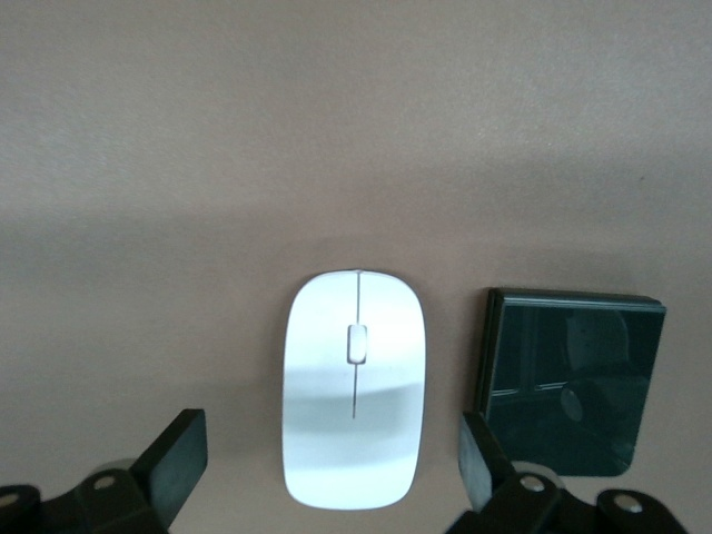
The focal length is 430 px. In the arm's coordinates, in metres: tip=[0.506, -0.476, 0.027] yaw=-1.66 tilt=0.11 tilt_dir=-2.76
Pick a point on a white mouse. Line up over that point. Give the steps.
White mouse: at (354, 389)
Where the gripper would land: (332, 426)
Gap right in the image ≈ 0.010 m
Gap up in the image ≈ 0.016 m
Image right, in the arm's axes = (cos(yaw), sin(yaw)) = (cos(-1.66), sin(-1.66)) = (-0.089, -0.996)
Image up, in the arm's axes = (-sin(yaw), cos(yaw)) = (0.996, -0.089)
Move = gap right × image right + gap up × image up = 0.010 × (-0.089, -0.996) + 0.016 × (0.996, -0.089) = (0.015, -0.011) m
New position = tip + move = (0.506, -0.476) + (0.015, -0.011) = (0.521, -0.487) m
Length of the move = √(0.015² + (-0.011)²) = 0.019 m
Lined up to begin with (within 0.02 m)? 0.019 < 0.02, so yes
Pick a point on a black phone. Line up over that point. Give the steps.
Black phone: at (573, 379)
Where the gripper would land: (332, 426)
Gap right in the image ≈ 0.105 m
Gap up in the image ≈ 0.009 m
Image right, in the arm's axes = (cos(yaw), sin(yaw)) = (cos(-1.66), sin(-1.66)) = (-0.089, -0.996)
Image up, in the arm's axes = (-sin(yaw), cos(yaw)) = (0.996, -0.089)
Move = gap right × image right + gap up × image up = 0.105 × (-0.089, -0.996) + 0.009 × (0.996, -0.089) = (0.000, -0.105) m
New position = tip + move = (0.506, -0.476) + (0.000, -0.105) = (0.506, -0.581) m
Length of the move = √(0.000² + (-0.105)²) = 0.105 m
Lined up to begin with (within 0.02 m)? 0.105 ≥ 0.02, so no
